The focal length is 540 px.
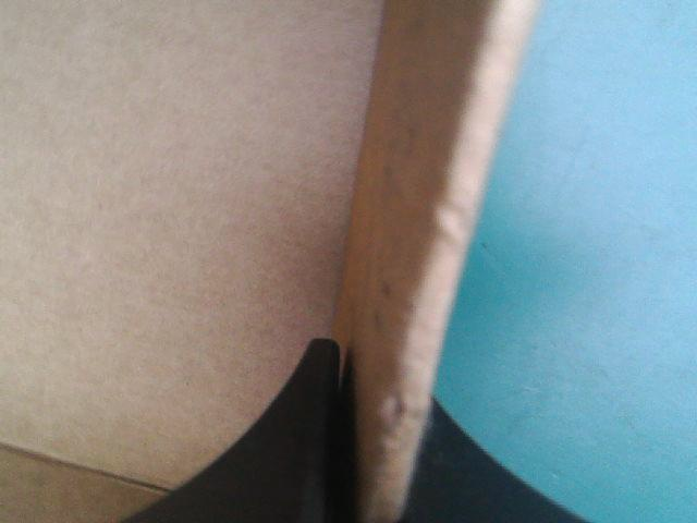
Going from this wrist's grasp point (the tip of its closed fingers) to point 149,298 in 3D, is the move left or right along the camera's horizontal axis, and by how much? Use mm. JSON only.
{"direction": "left", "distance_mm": 60}

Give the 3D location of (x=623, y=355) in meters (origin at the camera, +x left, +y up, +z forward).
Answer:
(-0.079, -0.034, 0.155)

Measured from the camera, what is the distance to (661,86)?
140 mm

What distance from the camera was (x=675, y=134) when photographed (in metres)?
0.14

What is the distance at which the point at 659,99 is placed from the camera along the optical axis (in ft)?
0.46

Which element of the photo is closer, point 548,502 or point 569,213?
point 548,502

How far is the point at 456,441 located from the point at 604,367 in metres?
0.10

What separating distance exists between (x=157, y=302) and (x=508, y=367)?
10.7cm

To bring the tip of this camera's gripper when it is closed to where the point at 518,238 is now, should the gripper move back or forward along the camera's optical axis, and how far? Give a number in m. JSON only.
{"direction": "forward", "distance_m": 0.031}

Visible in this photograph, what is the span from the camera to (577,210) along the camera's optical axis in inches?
5.88

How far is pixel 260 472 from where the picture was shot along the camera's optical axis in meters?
0.07

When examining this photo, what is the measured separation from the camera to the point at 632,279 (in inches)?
5.92

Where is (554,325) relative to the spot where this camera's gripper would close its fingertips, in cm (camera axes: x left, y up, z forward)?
(-5.9, 0.6, 3.4)

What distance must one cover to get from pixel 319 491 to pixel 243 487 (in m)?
0.01

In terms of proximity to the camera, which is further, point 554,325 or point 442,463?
point 554,325

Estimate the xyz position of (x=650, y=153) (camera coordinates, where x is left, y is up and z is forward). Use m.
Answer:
(-0.080, 0.022, 0.144)

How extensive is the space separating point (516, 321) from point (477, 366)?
18mm

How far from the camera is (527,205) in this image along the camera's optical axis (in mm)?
151

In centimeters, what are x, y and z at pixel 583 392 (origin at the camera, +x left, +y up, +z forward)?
(-6.9, -4.6, 15.9)

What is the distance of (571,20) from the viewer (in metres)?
0.14

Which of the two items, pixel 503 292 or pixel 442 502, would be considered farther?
pixel 503 292

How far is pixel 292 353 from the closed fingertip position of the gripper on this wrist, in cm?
4.0

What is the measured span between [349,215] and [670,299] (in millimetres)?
91

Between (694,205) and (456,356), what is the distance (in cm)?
7.6

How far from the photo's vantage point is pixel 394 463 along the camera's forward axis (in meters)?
0.07
